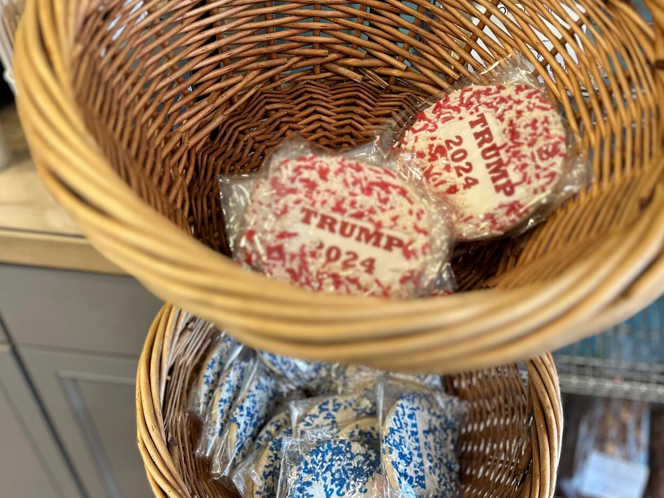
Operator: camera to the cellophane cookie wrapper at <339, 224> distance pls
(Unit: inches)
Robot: 16.2 in.
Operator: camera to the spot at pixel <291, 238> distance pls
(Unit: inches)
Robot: 16.2 in.
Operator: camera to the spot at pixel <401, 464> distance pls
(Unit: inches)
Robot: 19.1 in.
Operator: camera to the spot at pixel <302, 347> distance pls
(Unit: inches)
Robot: 12.2 in.
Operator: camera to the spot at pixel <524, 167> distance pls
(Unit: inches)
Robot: 17.0 in.
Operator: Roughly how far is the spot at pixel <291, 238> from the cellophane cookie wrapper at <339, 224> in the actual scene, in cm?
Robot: 2.8 cm.
